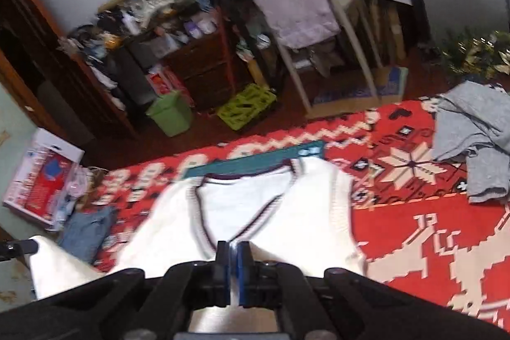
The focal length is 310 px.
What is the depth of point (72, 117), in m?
2.94
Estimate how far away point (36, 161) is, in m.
1.56
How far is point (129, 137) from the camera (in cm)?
242.8
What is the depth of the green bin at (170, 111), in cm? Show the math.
True span ≈ 24.6 cm
Edges: (159, 126), (185, 101)
Span in pixels = √((185 − 159)² + (126 − 101)²) = 36 px
Distance from the camera = focal length × true span ÷ span in pixels = 310 × 24.6 ÷ 36 = 211.8 cm
